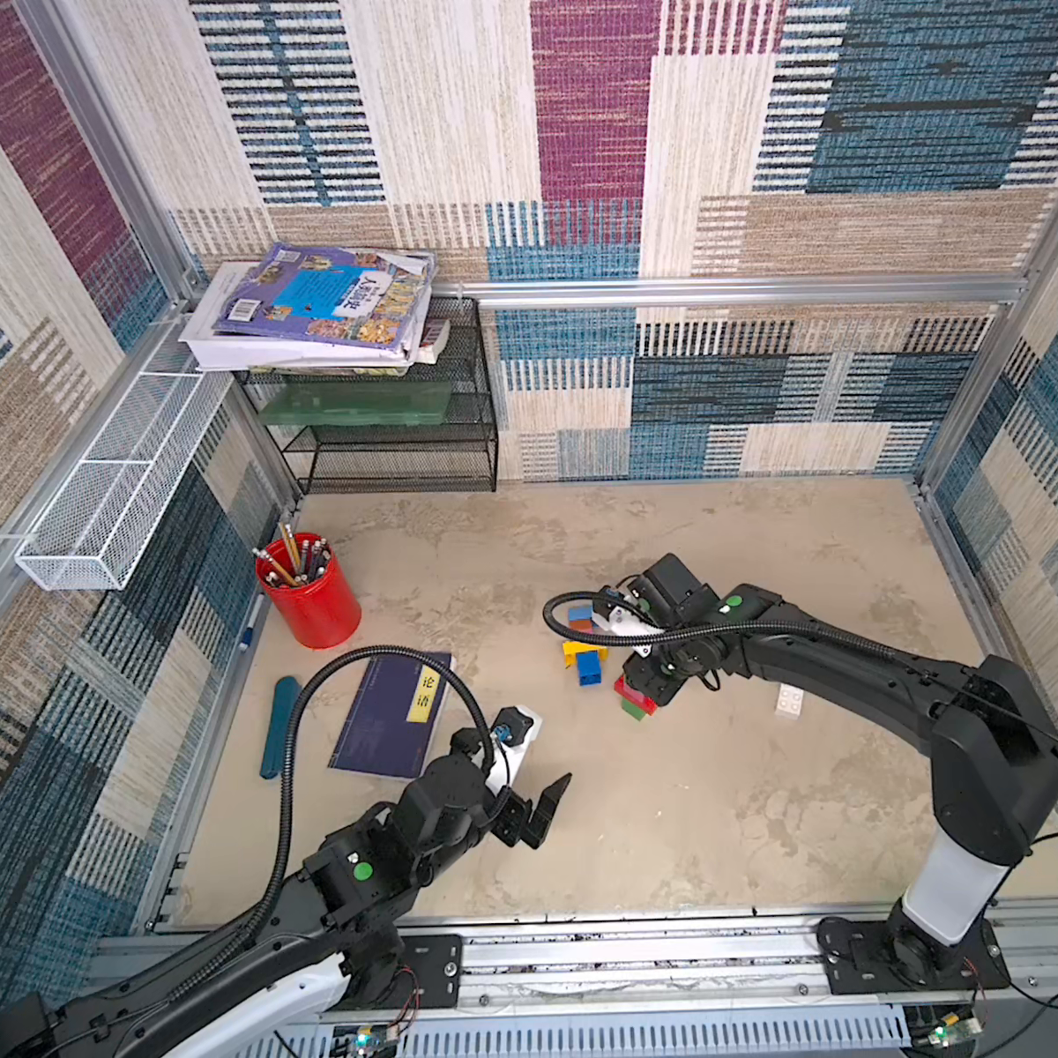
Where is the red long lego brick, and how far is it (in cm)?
(651, 707), 92.4 cm
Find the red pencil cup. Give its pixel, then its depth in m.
(299, 571), 0.970 m
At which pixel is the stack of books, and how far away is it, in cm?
(295, 311), 80.6 cm
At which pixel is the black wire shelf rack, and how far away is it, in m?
(428, 428), 1.175 m
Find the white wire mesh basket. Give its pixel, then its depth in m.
(108, 509), 0.737 m
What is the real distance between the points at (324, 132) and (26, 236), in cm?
33.7
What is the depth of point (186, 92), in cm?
76.7
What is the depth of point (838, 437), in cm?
121.2
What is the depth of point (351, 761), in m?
0.900
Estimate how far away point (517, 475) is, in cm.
125.5
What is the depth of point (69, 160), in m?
0.752
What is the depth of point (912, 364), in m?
1.089
